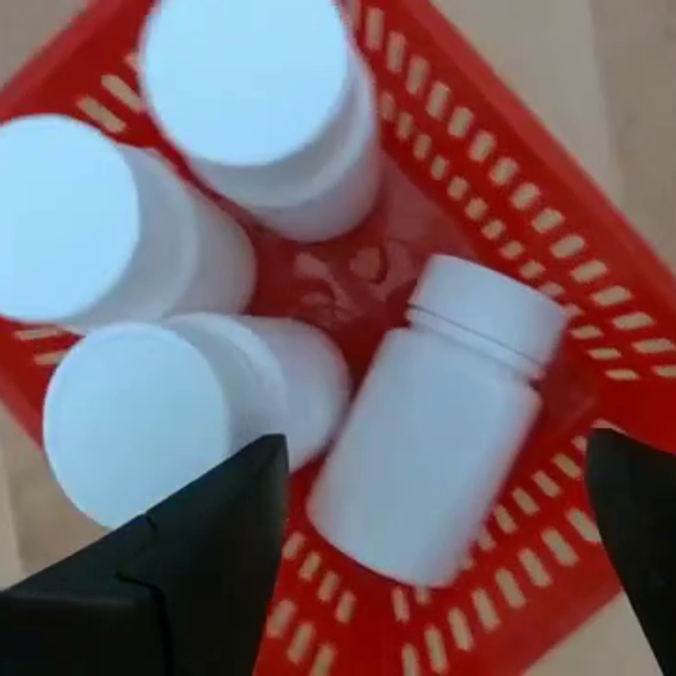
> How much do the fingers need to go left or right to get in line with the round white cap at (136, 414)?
Something like 4.8 cm to the left.
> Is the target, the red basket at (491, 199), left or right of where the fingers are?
Right, no doubt.
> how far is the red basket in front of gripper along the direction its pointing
Roughly 4.4 cm ahead of the tips.
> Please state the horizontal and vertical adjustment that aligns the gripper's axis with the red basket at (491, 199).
Go 1.5 cm to the right and 3.9 cm up.
